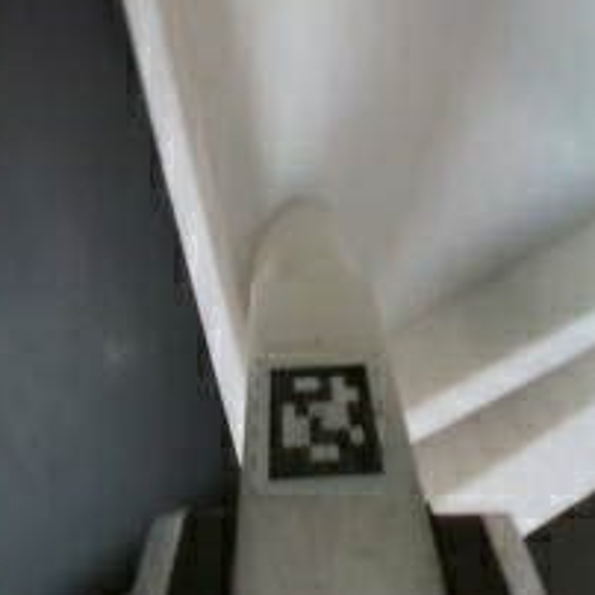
Which one's further back, pixel column 139, row 222 or pixel column 201, row 452?
pixel column 201, row 452
Not the pixel distance, the real one: how far is pixel column 139, row 222 from pixel column 13, row 534 in centimeters?
8.0
How far does pixel column 36, row 287 lie from the point of view of this shot in centimeters?
14.1
How much distance separates the camera from pixel column 351, row 231 in centimeters?
14.7
Depth of pixel column 505, row 357 from the viewer in centimeters?
14.1
If I'm looking through this camera, how far away is pixel column 13, row 534 in centimeters?
16.0
